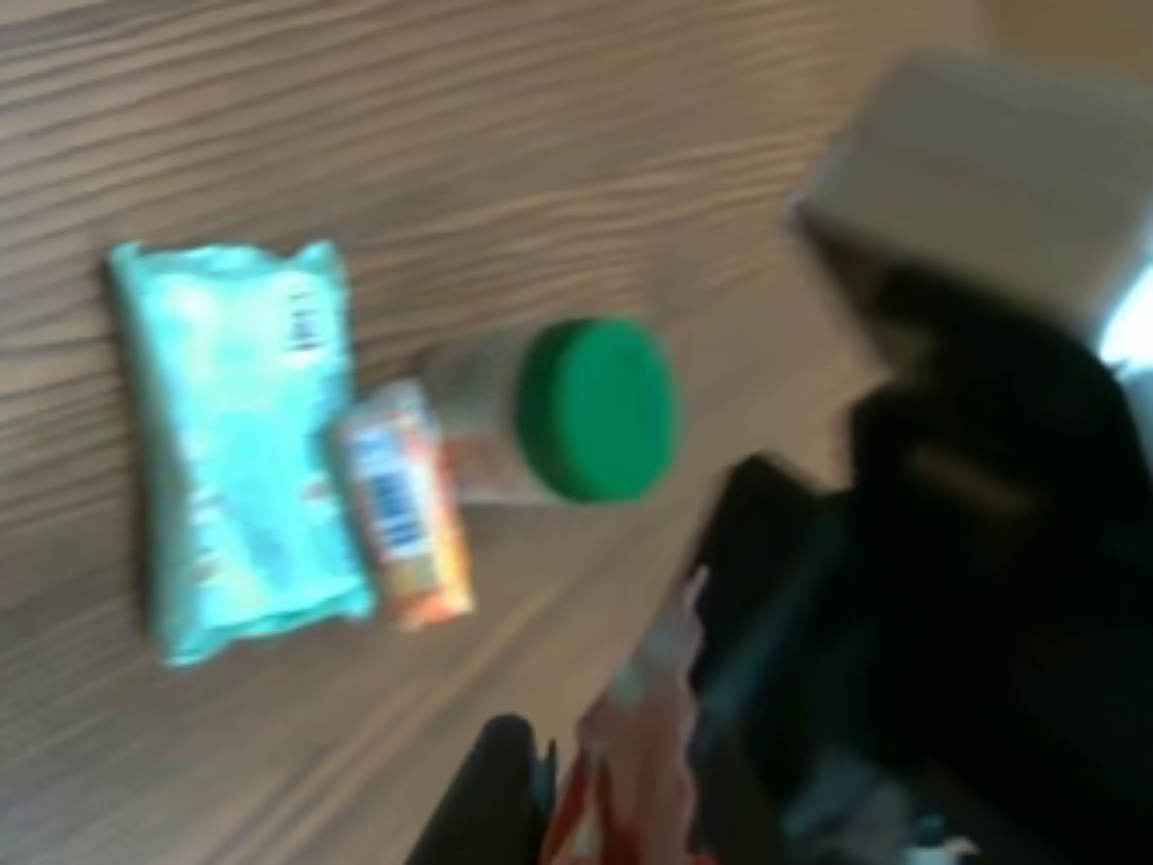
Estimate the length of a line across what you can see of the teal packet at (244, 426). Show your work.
Real size ≈ 12.5 cm
Opposite edges: (225, 247), (268, 634)
Size in the image = √((268 − 225)² + (634 − 247)²) = 389 px
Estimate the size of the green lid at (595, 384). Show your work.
Real size ≈ 6.1 cm
Opposite edges: (595, 321), (595, 498)
Size in the image = 498 − 321 = 177 px
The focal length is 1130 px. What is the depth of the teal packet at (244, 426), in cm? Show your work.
Depth = focal length × real size ÷ size in the image = 1130 × 12.5 ÷ 389 = 36.3 cm
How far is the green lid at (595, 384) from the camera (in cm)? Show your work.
Depth = focal length × real size ÷ size in the image = 1130 × 6.1 ÷ 177 = 38.9 cm
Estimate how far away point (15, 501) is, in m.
0.32
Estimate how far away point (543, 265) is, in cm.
50.0
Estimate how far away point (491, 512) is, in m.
0.47
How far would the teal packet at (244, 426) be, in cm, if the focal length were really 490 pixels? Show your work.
Depth = focal length × real size ÷ size in the image = 490 × 12.5 ÷ 389 = 15.7 cm
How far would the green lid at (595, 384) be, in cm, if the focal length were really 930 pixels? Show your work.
Depth = focal length × real size ÷ size in the image = 930 × 6.1 ÷ 177 = 32.1 cm
